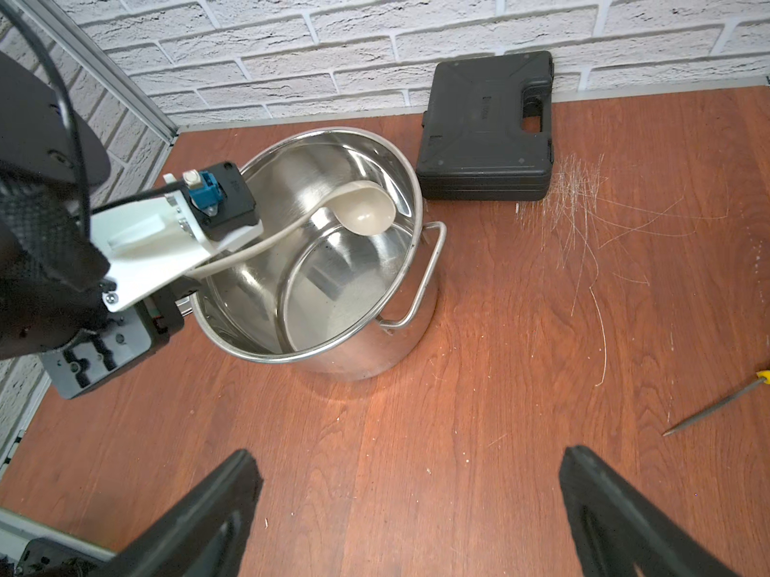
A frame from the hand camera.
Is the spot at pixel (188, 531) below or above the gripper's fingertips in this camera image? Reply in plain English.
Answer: The spot at pixel (188, 531) appears below the gripper's fingertips in the camera image.
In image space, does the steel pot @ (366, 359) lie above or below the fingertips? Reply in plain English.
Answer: The steel pot @ (366, 359) appears above the fingertips in the image.
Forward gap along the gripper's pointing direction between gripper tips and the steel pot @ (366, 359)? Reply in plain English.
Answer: 217mm along the approach axis.
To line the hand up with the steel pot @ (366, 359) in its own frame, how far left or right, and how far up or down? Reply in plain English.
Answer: You'd move 52mm left and 138mm down.
